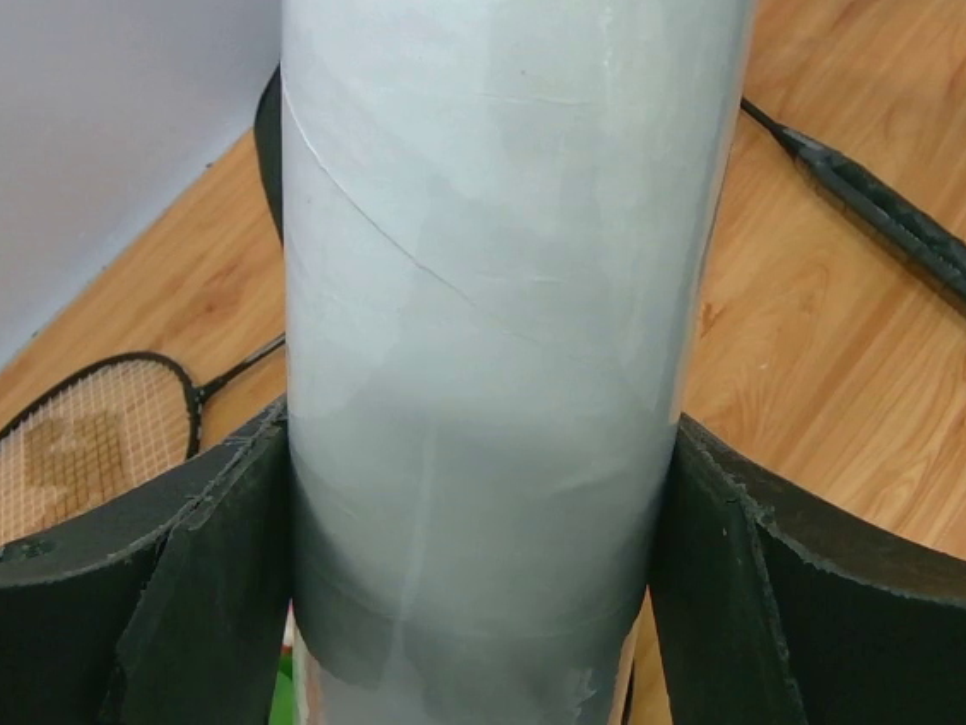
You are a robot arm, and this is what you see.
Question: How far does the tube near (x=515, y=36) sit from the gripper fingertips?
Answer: About 0.086 meters from the tube near (x=515, y=36).

